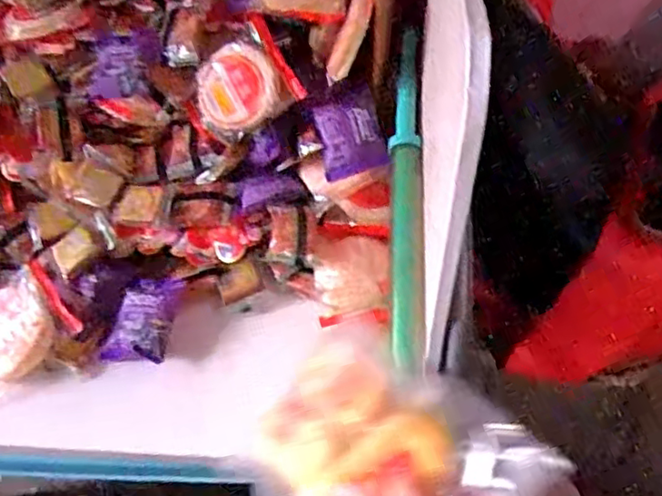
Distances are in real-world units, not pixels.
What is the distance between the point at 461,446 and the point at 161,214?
0.400 meters

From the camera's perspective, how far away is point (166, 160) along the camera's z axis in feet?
2.051

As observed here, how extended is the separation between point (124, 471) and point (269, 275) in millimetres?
207

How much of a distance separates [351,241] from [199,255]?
14.6 centimetres

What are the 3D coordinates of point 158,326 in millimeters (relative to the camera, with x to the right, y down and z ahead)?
(-154, 71, 557)

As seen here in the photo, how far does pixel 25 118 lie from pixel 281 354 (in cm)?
37.6

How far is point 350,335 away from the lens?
52.9cm

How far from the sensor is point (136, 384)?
1.753ft

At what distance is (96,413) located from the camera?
1.702 feet

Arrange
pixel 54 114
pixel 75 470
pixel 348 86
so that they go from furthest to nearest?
pixel 54 114 → pixel 348 86 → pixel 75 470

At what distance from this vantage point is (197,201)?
607 mm

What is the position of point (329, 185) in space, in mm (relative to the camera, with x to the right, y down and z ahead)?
(-2, -60, 597)

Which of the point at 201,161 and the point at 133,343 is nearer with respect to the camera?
the point at 133,343

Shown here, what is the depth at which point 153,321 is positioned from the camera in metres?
0.559

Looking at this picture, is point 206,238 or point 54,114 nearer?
point 206,238

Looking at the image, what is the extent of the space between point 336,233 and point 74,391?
0.874 feet

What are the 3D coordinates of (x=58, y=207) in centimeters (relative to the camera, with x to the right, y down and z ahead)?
(-27.4, -4.1, 62.8)

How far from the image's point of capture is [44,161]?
641mm

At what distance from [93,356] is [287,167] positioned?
247 mm

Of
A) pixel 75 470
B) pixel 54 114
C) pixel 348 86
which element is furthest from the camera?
pixel 54 114

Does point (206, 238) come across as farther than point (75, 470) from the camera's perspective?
Yes

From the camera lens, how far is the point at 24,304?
21.95 inches

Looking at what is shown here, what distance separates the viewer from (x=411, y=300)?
523 mm
